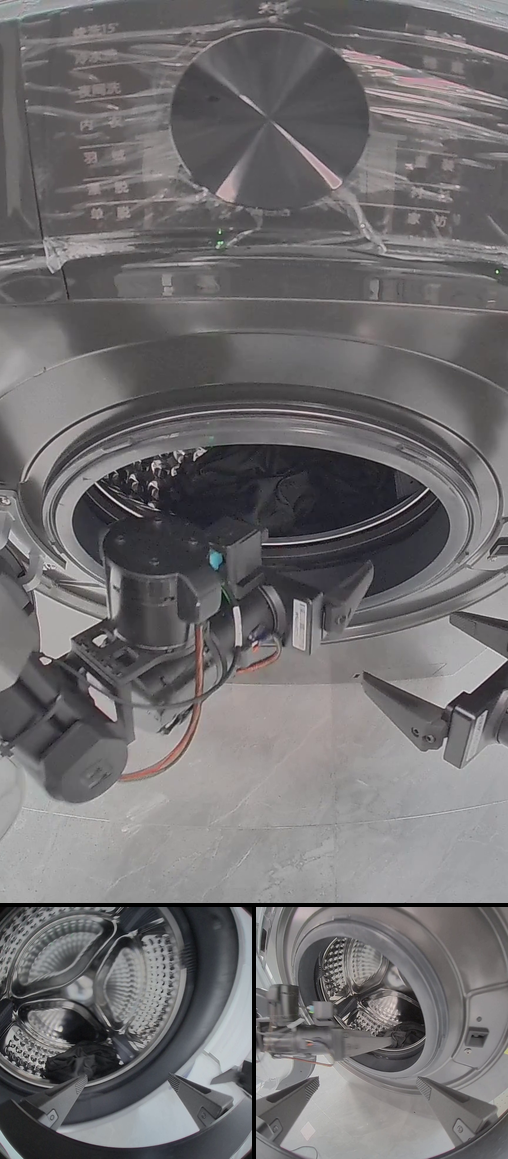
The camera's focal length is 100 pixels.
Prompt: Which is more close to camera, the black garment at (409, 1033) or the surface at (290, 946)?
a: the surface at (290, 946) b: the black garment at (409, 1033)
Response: a: the surface at (290, 946)

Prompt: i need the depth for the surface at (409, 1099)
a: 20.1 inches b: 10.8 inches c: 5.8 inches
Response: b: 10.8 inches

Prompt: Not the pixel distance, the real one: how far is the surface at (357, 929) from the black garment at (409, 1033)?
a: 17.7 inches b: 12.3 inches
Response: b: 12.3 inches

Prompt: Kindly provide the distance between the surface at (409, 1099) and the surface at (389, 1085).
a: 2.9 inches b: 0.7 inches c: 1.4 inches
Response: a: 2.9 inches

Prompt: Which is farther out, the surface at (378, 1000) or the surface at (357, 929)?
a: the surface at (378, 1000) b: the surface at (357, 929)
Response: a: the surface at (378, 1000)

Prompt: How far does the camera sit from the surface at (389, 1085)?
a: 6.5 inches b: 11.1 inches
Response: b: 11.1 inches

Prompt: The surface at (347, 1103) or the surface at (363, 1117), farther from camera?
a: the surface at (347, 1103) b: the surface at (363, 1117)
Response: a: the surface at (347, 1103)

